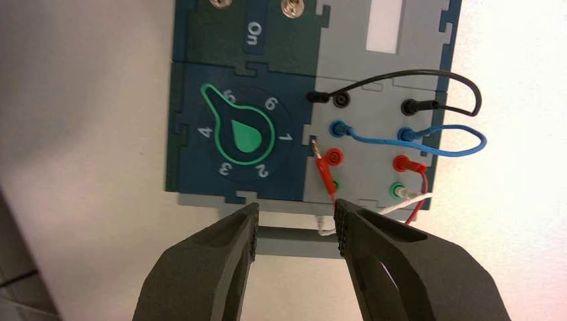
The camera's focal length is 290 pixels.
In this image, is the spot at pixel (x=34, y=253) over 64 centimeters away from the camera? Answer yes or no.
No.
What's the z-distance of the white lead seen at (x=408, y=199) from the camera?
23.3 centimeters.
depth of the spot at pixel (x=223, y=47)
21.0 centimeters.
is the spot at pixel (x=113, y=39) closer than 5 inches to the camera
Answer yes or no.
No.
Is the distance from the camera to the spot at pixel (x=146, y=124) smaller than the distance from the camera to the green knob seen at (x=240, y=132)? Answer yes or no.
No.
